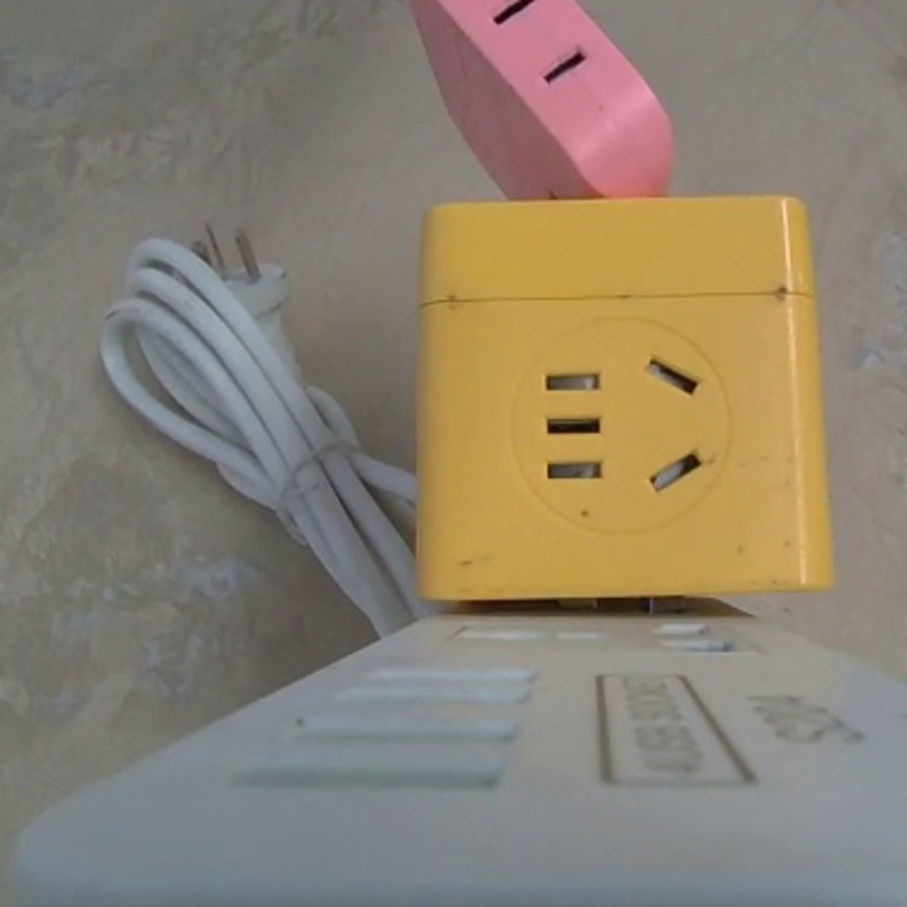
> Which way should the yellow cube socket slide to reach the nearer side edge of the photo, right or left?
Right.
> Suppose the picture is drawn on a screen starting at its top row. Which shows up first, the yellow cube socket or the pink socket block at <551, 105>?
The pink socket block.
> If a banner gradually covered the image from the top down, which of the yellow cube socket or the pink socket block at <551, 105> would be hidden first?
The pink socket block.
